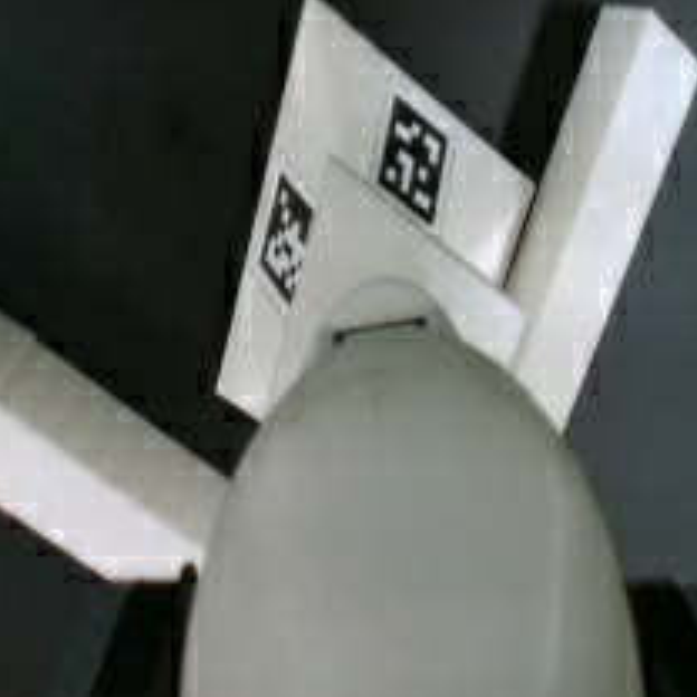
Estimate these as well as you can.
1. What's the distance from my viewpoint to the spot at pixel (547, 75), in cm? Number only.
18.1
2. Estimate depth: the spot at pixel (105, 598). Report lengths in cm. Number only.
8.7
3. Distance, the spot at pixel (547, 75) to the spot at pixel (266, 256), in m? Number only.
0.103
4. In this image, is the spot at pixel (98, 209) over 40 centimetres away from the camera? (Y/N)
N.
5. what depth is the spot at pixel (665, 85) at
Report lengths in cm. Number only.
15.3
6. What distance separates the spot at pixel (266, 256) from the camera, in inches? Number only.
7.0
